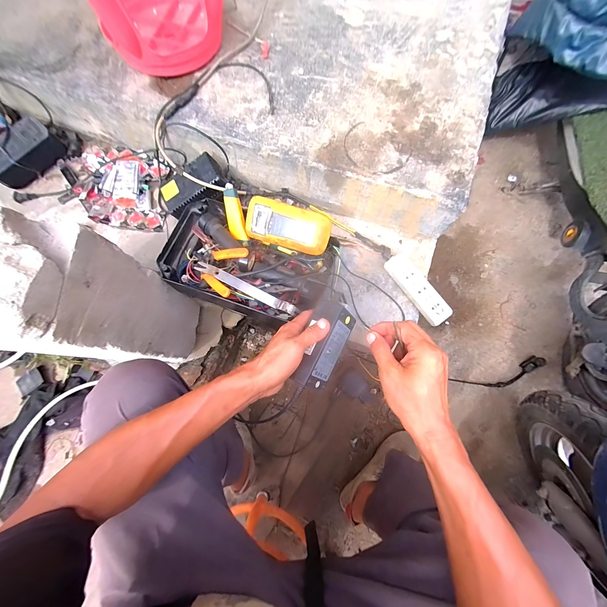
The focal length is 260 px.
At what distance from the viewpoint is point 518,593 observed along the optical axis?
8.79 inches

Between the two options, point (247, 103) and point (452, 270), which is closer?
point (247, 103)

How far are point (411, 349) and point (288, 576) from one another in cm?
41.1

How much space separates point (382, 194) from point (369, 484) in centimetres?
70.0

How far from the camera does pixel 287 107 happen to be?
0.60 m

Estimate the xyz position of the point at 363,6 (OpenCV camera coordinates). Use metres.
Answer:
(0.164, -0.809, 0.700)

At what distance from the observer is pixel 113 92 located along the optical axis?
61.2 cm

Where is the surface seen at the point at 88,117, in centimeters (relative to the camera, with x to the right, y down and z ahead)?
(-55.0, -47.6, 65.7)

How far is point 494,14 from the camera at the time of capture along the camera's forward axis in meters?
0.70

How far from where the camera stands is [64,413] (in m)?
0.76

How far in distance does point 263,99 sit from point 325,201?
0.27 meters

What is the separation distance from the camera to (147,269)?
47.2cm

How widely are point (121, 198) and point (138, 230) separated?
11.1 centimetres

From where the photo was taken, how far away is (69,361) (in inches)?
27.69

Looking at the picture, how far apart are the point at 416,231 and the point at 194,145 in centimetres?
58.0

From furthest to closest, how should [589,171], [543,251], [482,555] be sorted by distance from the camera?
[543,251]
[589,171]
[482,555]

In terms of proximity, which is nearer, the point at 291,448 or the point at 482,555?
the point at 482,555

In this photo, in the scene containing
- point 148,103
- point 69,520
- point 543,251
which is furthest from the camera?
point 543,251

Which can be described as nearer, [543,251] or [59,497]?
[59,497]

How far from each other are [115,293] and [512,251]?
1.16 metres

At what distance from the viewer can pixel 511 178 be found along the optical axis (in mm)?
1015

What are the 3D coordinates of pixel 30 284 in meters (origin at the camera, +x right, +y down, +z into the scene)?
(-0.295, -0.020, 0.278)

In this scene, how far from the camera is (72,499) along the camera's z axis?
26.6 cm
